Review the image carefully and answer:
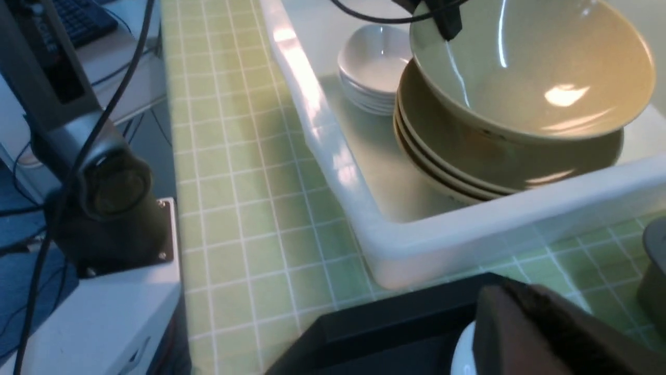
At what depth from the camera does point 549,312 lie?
9.4 cm

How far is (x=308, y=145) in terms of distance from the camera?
429mm

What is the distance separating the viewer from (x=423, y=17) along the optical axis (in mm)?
447

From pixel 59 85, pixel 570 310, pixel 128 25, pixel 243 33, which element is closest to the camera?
pixel 570 310

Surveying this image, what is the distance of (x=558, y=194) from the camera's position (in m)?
0.38

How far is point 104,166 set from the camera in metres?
0.40

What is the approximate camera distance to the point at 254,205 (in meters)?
0.54

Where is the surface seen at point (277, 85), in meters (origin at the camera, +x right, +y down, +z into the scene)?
(-0.091, -0.157, 0.667)

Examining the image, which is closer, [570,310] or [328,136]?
[570,310]

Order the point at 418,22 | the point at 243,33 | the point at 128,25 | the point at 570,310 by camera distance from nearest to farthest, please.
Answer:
the point at 570,310, the point at 418,22, the point at 243,33, the point at 128,25

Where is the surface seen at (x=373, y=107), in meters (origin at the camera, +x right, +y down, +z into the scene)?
(0.038, -0.109, 0.575)

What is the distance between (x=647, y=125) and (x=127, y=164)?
2.033 ft

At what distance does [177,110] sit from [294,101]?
25.7cm

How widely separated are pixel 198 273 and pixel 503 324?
43.9 cm

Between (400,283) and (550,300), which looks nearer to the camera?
(550,300)

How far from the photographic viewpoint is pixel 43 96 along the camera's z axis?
1.128 feet

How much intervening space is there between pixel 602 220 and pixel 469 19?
248mm

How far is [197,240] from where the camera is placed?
1.679ft

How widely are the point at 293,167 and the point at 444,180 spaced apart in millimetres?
207

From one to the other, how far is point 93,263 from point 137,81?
0.53 metres

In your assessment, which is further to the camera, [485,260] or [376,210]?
[485,260]

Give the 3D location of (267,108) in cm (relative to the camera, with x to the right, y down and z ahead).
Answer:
(-10.1, -11.9, 63.8)

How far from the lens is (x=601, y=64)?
457 millimetres
